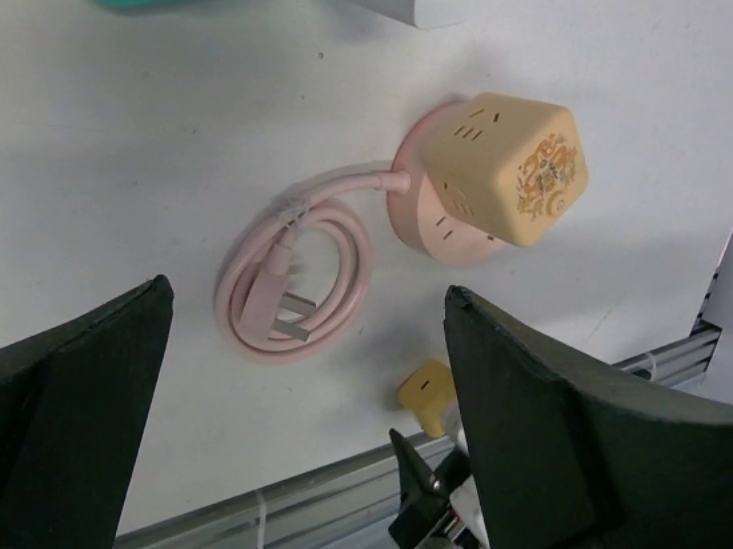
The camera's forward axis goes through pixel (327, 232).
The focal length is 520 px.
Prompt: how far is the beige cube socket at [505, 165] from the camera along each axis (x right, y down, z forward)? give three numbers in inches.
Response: (3.2, -1.2, 9.4)

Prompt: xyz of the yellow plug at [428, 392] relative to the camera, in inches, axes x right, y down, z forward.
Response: (2.9, 4.6, 14.9)

